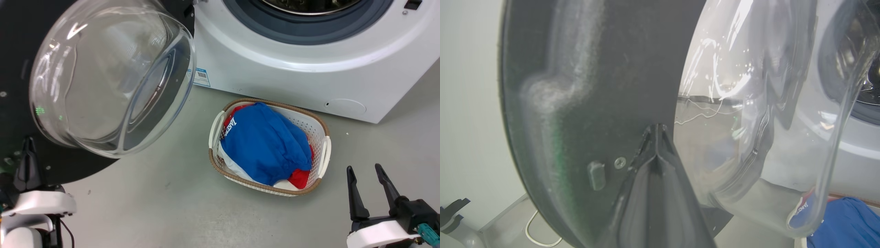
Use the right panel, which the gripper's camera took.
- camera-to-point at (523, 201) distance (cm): 75.8
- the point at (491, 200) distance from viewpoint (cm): 59.5
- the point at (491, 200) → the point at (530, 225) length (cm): 18.0
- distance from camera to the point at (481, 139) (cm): 52.4
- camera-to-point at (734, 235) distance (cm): 50.9
